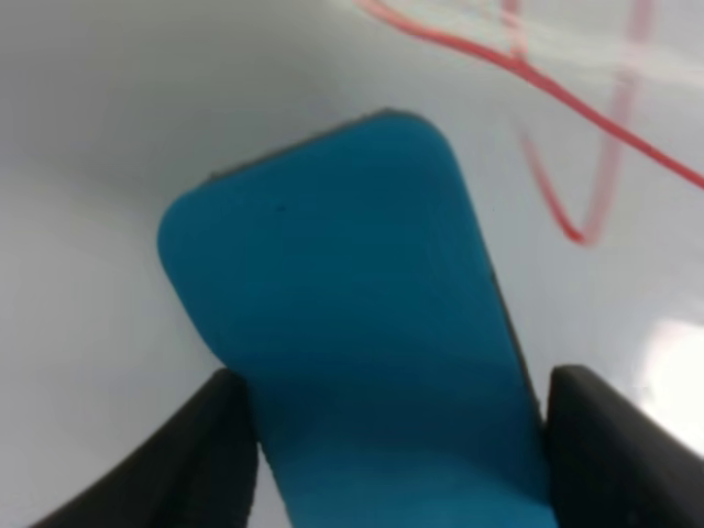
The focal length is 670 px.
Q: What is the distance between the camera and pixel (604, 89)?
A: 5.8 in
Q: Report the depth value at pixel (480, 86).
A: 5.8 in
Q: What is the distance between the camera and pixel (526, 156)?
A: 5.9 in
Q: How far is pixel (92, 338) from where the picture was taken?
A: 6.1 in
Q: Depth of pixel (84, 74) from the viewer?
A: 5.6 in
Q: Where along the depth axis is pixel (703, 320), counting from the camera?
A: 6.3 in
Q: Give me the depth of pixel (73, 205).
A: 5.9 in
